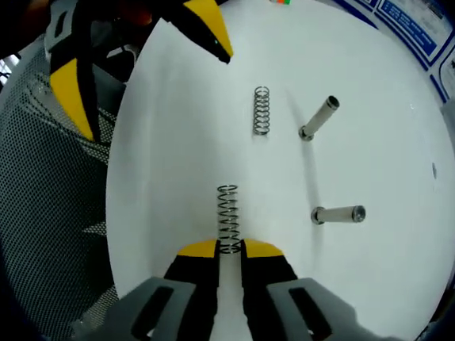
Does a 4cm opening suffice to grasp the spring at <229, 234> across its width? (Y/N)
Y

If I'm looking through this camera, how far away is the spring at <229, 234>? Round it. Tell me briefly.
About 13cm.

